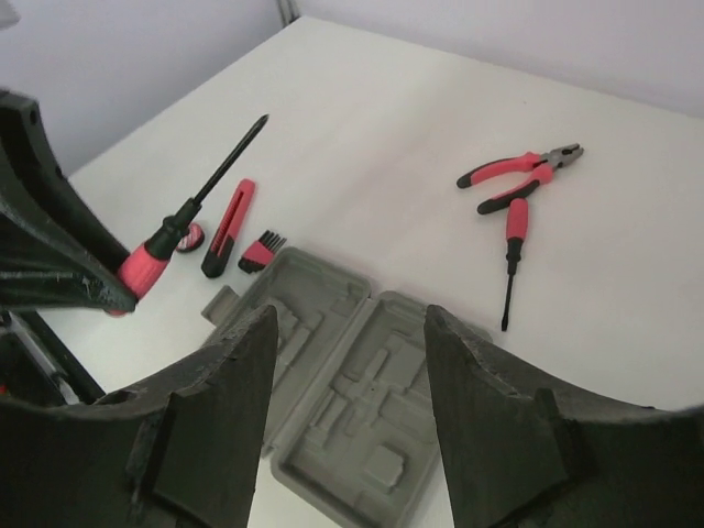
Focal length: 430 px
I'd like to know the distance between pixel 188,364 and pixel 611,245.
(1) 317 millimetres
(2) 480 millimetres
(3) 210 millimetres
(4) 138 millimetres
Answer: (2)
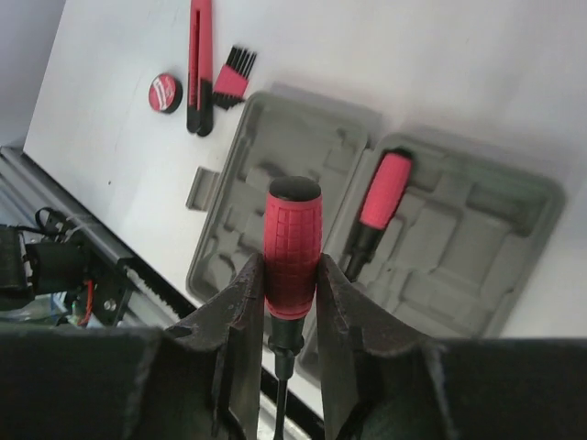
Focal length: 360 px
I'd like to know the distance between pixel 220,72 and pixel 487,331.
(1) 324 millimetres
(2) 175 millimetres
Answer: (1)
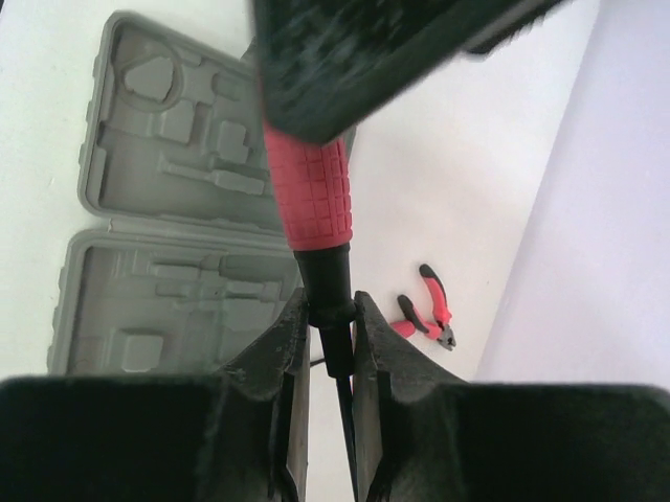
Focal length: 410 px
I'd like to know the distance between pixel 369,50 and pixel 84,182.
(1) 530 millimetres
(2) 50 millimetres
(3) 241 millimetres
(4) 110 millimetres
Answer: (3)
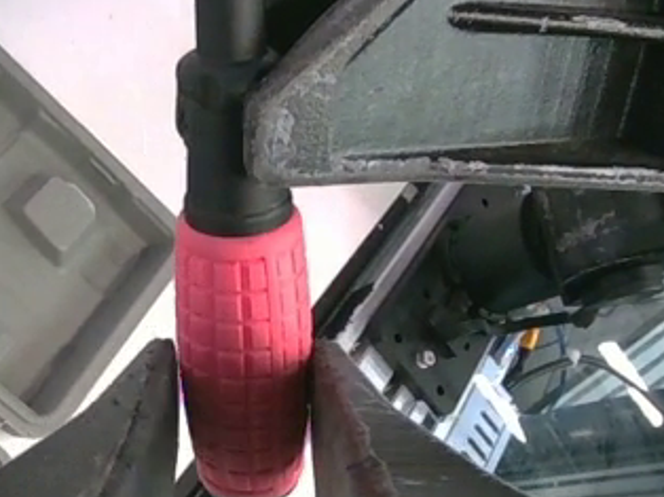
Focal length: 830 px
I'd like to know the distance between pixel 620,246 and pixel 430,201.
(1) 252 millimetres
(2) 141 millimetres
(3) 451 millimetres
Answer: (2)
